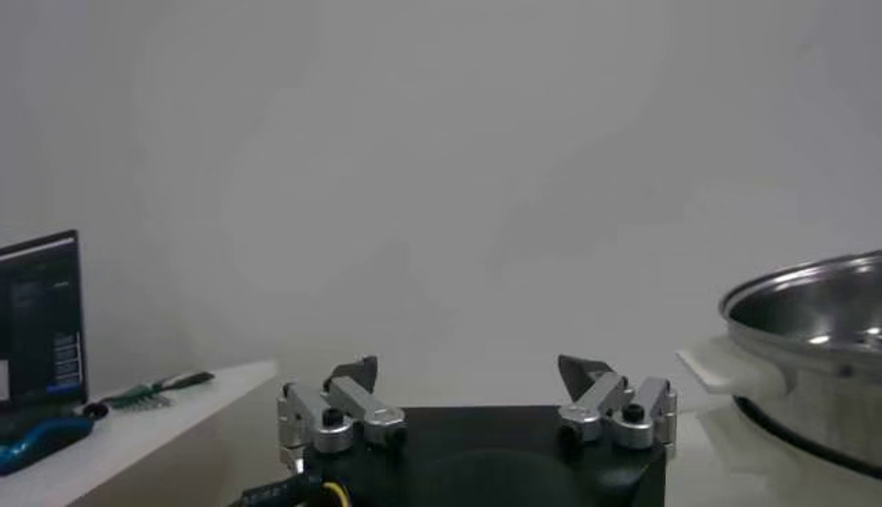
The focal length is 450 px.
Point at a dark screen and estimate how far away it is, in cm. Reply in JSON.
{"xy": [39, 324], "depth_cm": 64.3}
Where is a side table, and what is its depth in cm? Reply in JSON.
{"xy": [132, 429], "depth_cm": 46.6}
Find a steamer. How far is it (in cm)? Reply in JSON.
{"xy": [812, 352], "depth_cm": 26.0}
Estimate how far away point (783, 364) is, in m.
0.282
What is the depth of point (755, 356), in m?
0.309
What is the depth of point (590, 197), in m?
0.651
